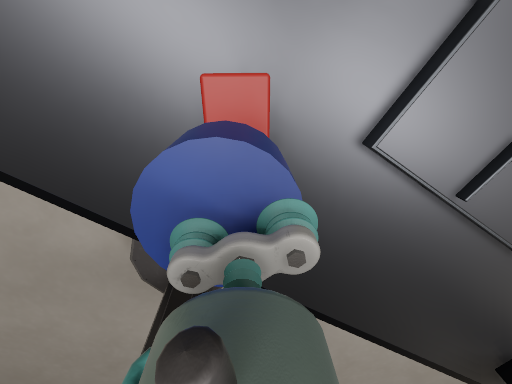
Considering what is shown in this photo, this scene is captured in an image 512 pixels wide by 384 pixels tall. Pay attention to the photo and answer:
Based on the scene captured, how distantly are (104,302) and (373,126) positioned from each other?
2037mm

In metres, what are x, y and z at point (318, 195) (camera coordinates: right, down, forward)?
(0.112, 0.006, 0.434)

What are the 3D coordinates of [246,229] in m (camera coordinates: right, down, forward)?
(-0.005, 0.020, 0.129)

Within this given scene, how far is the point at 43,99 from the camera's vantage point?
0.351 meters

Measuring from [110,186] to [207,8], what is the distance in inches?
12.19

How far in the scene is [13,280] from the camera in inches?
63.02

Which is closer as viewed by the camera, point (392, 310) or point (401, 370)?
point (392, 310)

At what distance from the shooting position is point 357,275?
52.0 cm

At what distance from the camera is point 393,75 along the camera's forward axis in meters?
0.355

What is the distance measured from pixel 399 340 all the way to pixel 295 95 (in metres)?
0.662

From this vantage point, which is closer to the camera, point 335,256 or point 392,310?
point 335,256

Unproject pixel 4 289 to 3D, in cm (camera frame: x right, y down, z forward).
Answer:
(-169.5, 65.7, 163.0)

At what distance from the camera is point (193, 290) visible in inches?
4.44

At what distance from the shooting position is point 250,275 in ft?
0.314

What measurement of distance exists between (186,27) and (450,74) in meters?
0.384

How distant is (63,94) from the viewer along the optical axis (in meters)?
0.349

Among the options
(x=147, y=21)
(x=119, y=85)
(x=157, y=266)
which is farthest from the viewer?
(x=157, y=266)

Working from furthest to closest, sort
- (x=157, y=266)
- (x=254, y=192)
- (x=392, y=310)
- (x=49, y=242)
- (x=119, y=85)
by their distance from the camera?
(x=49, y=242)
(x=157, y=266)
(x=392, y=310)
(x=119, y=85)
(x=254, y=192)

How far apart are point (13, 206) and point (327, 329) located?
7.439 feet

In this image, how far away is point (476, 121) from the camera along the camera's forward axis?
38.8cm

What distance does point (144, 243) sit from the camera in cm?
13.1

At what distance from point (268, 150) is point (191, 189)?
0.042 m

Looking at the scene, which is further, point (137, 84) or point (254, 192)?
point (137, 84)
